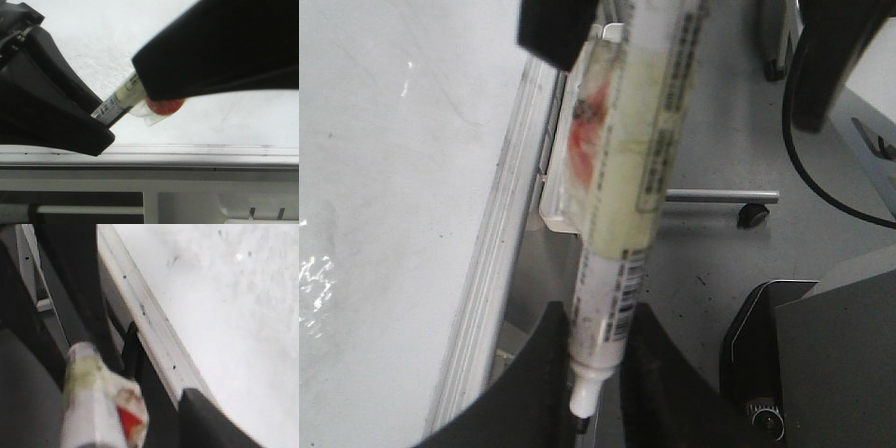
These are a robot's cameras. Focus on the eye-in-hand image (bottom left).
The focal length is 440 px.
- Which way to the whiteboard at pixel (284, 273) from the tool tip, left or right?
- The whiteboard at pixel (284, 273)? right.
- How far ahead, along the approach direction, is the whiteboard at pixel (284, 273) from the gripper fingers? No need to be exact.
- Around 13 cm to go.
